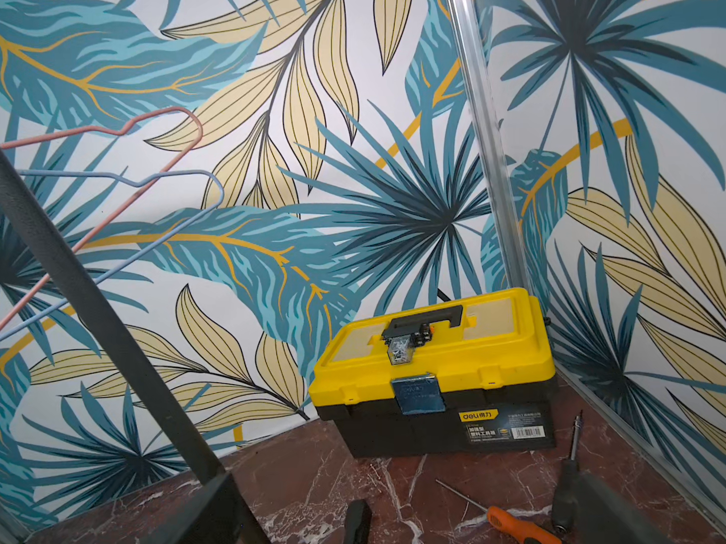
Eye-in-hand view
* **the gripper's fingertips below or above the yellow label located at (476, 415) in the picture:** below
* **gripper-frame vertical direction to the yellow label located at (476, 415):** down
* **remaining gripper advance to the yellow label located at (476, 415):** 298 millimeters
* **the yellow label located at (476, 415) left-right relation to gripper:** right
